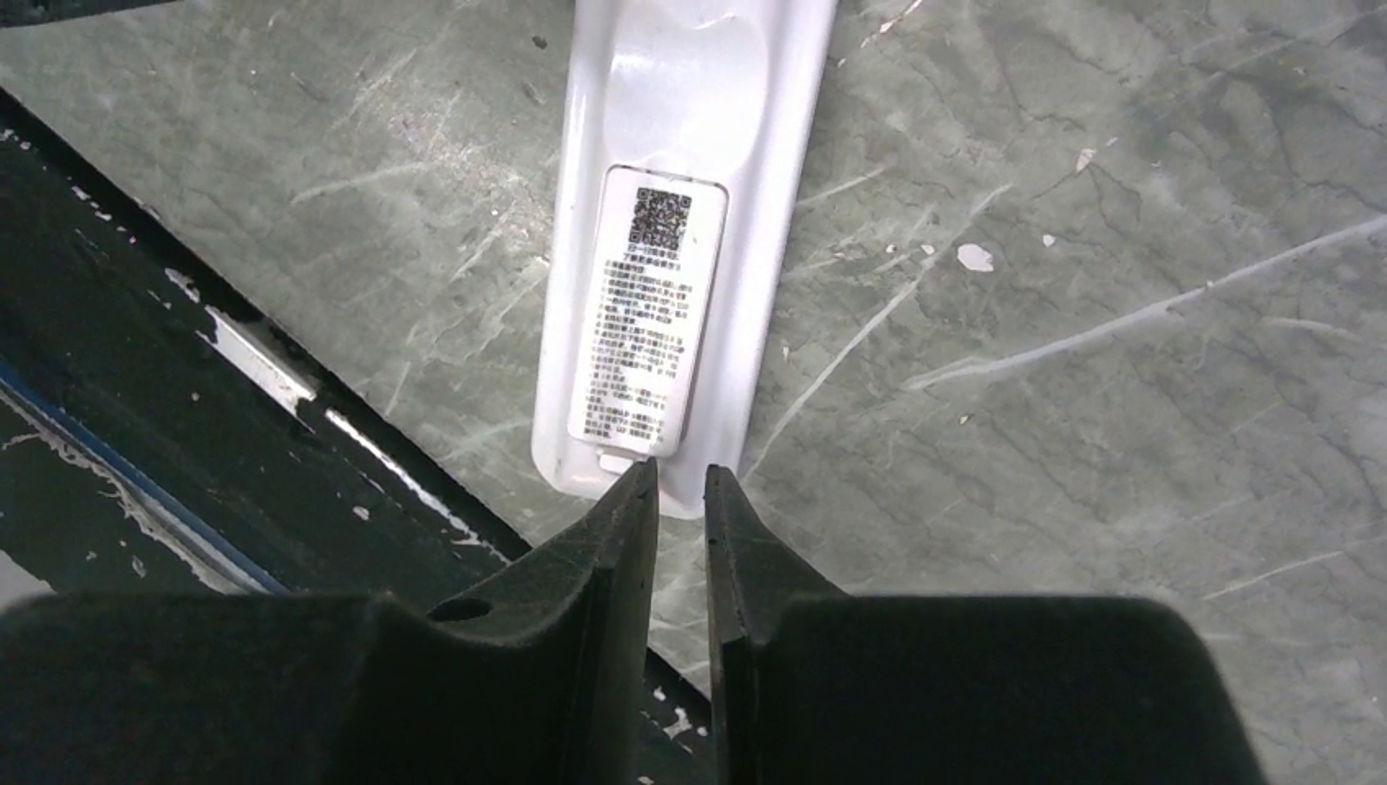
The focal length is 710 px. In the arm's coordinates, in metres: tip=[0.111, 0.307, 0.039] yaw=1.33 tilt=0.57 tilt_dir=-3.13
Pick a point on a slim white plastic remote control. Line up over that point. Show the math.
Slim white plastic remote control: at (695, 72)
Spot straight below the gripper: (702, 427)
Gap right in the image: about 0.003 m
Gap up in the image: about 0.079 m
Image right, in the arm's axes = (cos(yaw), sin(yaw)) = (cos(1.33), sin(1.33)) = (0.238, 0.971)
Image up, in the arm's axes = (-sin(yaw), cos(yaw)) = (-0.971, 0.238)
Move = gap right * image right + gap up * image up = 0.003 * (0.238, 0.971) + 0.079 * (-0.971, 0.238) = (-0.076, 0.022) m
Target = tip + move = (0.111, 0.307) + (-0.076, 0.022) = (0.035, 0.329) m
Distance to move = sqrt((-0.076)^2 + 0.022^2) = 0.079 m
Lined up before moving (within 0.02 m)? 0.079 >= 0.02, so no
